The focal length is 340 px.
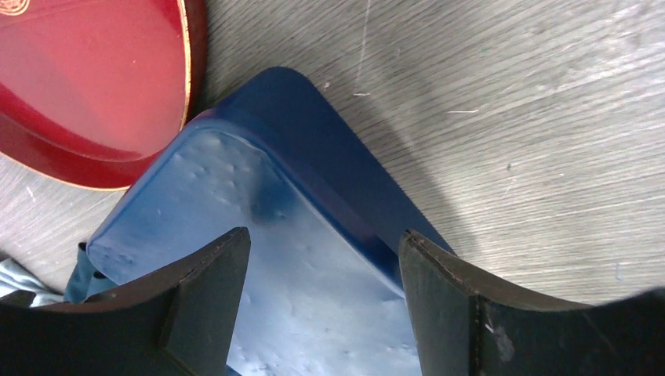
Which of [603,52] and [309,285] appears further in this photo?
[309,285]

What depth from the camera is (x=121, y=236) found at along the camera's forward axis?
19.2 cm

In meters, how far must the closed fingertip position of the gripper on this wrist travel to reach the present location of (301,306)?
0.054

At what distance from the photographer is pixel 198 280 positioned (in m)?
0.092

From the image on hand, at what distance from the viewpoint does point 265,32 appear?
0.160 meters

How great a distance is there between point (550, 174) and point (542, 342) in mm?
129

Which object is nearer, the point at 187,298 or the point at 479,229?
the point at 187,298

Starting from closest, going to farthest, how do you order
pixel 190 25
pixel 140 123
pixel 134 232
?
1. pixel 190 25
2. pixel 134 232
3. pixel 140 123

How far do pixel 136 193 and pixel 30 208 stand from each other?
1.103ft

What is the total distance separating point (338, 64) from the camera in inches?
6.22

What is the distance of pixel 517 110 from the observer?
0.144m

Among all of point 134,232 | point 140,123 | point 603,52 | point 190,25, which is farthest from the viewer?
point 140,123

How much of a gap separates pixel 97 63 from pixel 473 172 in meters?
0.229

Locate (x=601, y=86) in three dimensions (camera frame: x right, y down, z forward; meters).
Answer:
(0.104, -0.040, 0.128)

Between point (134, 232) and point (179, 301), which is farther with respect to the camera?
point (134, 232)

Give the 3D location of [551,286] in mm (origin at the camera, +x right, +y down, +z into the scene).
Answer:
(131, 55, 197)

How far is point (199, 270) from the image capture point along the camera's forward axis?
9.4 centimetres

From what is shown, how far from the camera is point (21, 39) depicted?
0.216 metres

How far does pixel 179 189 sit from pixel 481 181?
5.72 inches

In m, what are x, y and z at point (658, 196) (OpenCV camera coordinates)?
(0.143, 0.002, 0.146)

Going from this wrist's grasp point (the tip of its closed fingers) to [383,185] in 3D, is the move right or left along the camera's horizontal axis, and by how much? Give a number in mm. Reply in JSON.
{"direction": "right", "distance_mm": 32}

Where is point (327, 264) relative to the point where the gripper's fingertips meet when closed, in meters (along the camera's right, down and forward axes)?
(0.003, 0.014, 0.002)

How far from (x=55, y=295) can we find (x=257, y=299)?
0.563 m

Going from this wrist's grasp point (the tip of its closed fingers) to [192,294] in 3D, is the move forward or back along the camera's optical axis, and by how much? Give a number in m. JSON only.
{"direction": "back", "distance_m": 0.060}

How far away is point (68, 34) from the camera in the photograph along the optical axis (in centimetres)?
19.9

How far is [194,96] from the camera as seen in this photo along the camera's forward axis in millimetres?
178

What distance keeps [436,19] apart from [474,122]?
0.157 ft
